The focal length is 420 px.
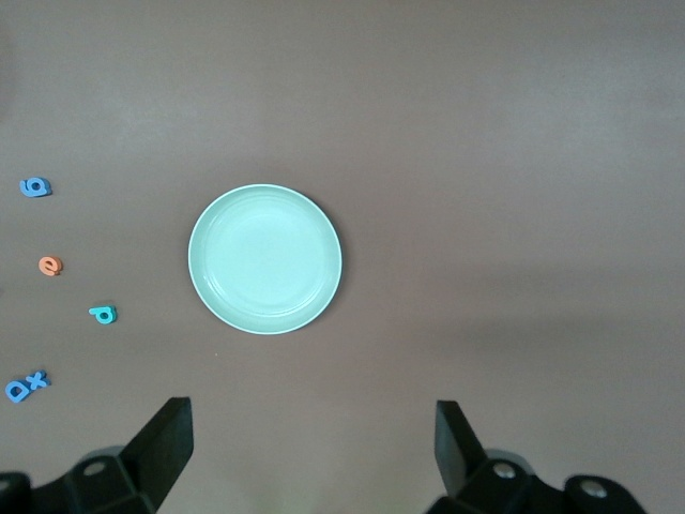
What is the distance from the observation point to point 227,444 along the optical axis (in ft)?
2.028

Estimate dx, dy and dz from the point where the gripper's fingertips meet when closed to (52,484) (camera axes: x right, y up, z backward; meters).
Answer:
(-0.064, 0.002, 0.059)

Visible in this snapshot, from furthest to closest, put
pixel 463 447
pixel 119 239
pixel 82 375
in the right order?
pixel 82 375 → pixel 119 239 → pixel 463 447

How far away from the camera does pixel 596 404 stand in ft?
1.952

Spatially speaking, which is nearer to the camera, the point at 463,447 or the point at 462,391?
the point at 463,447

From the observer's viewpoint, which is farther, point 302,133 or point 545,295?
point 545,295

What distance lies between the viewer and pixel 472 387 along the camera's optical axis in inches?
23.34

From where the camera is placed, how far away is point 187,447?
147 mm

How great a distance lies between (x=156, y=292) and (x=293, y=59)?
36.0 centimetres

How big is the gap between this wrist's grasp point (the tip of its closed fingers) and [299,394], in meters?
0.460

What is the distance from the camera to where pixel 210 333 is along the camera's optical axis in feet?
1.915

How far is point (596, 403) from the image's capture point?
1.951 ft

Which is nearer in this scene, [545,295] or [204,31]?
[204,31]

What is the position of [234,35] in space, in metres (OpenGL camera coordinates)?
(-0.136, 0.275, -0.508)

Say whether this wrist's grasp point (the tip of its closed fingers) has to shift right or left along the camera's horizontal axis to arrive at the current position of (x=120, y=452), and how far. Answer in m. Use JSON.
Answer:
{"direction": "left", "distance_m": 0.051}

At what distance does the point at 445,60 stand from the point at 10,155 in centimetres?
57.7

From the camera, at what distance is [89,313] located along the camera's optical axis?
581 mm

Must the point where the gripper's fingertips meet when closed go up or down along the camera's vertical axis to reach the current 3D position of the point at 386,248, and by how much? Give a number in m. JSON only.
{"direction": "up", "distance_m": 0.073}

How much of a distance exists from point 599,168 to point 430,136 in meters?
0.224

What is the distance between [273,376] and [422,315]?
229 mm

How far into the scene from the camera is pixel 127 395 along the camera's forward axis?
605 mm

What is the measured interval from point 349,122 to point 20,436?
67.1 cm

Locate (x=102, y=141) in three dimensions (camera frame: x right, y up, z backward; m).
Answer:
(-0.317, 0.152, -0.535)

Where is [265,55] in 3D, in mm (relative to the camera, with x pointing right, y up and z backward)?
(-98, 253, -512)

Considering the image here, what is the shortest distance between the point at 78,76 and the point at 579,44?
24.68 inches

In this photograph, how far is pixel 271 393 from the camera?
60.0 centimetres

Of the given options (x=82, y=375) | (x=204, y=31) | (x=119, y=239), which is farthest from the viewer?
(x=82, y=375)
